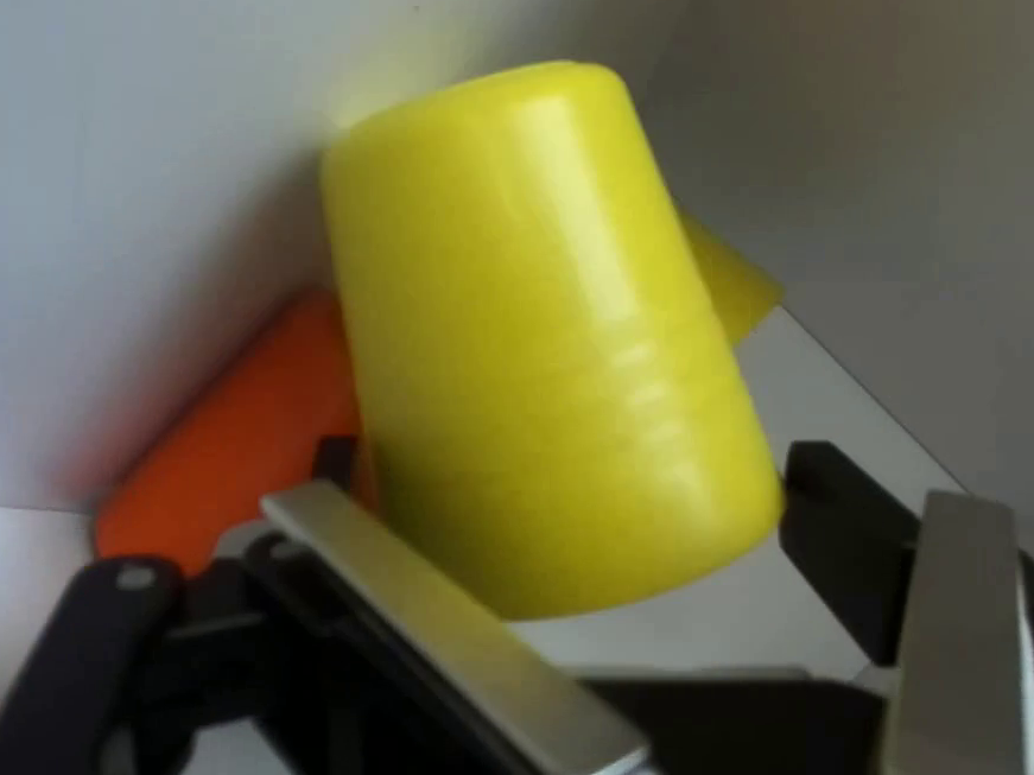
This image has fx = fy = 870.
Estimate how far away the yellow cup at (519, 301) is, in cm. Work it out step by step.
Real span ≈ 8.4 cm
Edge pixels: (451, 87), (617, 606)
Span in the image = √((617 − 451)² + (606 − 87)²) = 545 px
Depth = focal length × real span / span in the image = 870 × 8.4 / 545 = 13.4 cm
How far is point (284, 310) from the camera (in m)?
0.20
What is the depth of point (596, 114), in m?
0.14
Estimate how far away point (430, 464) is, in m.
0.14
